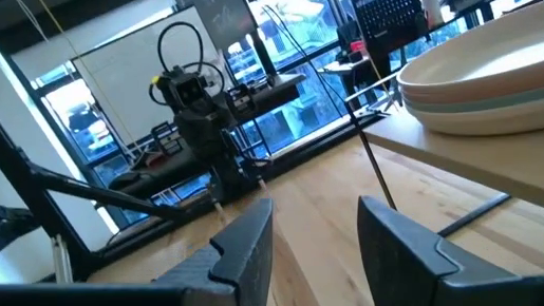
### Depth estimate for point x=514, y=40, please. Round it.
0.29 m.

### Estimate depth: point x=100, y=13. Round it.
3.42 m.

### Could you estimate how far point x=101, y=144 is from the camera? Round it.
3.56 m.

